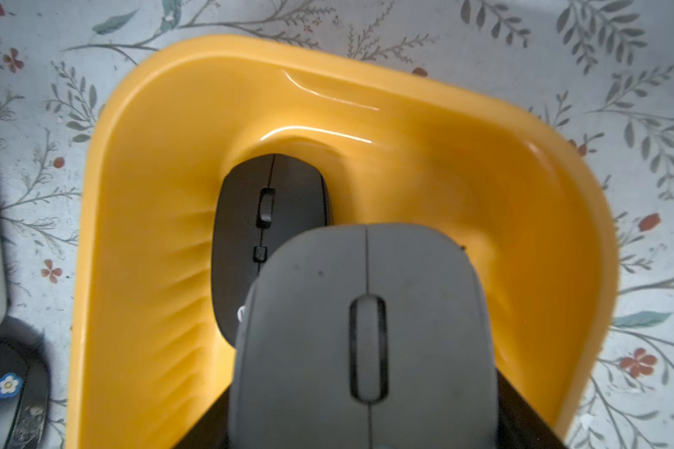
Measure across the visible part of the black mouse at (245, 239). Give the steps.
Real size ≈ 6.9 cm
Edge pixels: (211, 284), (306, 162)
Apparent size = √((306 − 211)² + (284 − 162)²) = 155 px
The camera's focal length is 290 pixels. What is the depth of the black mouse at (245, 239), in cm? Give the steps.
Distance = focal length × real size / apparent size = 290 × 6.9 / 155 = 12.9 cm
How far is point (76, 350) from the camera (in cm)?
10.0
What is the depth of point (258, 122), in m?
0.14
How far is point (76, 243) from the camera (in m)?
0.18
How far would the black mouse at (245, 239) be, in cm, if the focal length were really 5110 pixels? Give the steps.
Distance = focal length × real size / apparent size = 5110 × 6.9 / 155 = 227.5 cm
